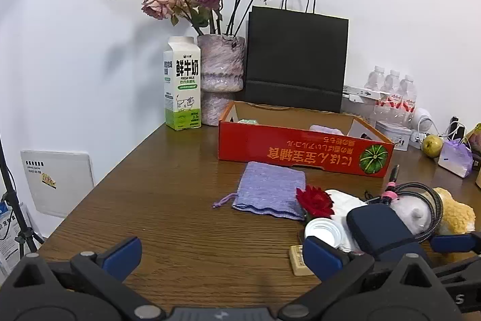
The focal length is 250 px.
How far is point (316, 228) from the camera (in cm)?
25.4
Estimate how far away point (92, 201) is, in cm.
31.6
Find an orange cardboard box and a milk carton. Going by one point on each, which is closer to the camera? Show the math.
Orange cardboard box: pixel (282, 140), depth ≈ 41.7 cm
Milk carton: pixel (183, 58), depth ≈ 54.8 cm
Compare the depths: 41.7 < 54.8
Closer to the camera: orange cardboard box
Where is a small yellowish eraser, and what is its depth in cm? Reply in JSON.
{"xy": [295, 252], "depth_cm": 23.4}
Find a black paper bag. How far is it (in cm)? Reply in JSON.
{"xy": [295, 55], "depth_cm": 56.5}
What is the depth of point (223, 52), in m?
0.567
